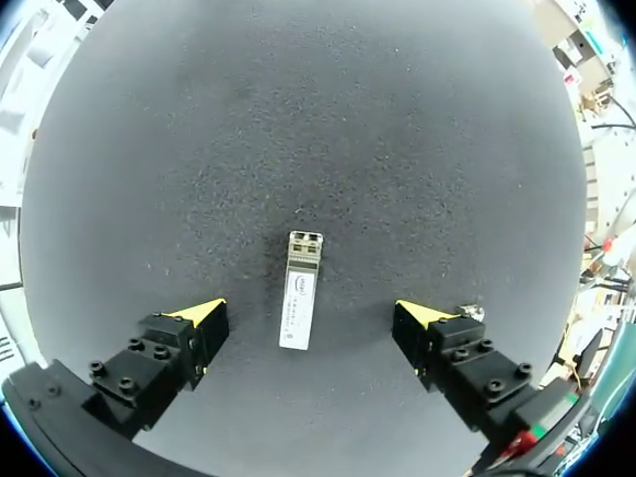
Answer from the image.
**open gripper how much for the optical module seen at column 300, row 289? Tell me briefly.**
13 millimeters

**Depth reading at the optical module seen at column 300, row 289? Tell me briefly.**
I'd estimate 95 millimeters.

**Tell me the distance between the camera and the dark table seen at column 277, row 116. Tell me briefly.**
Estimated at 106 millimeters.

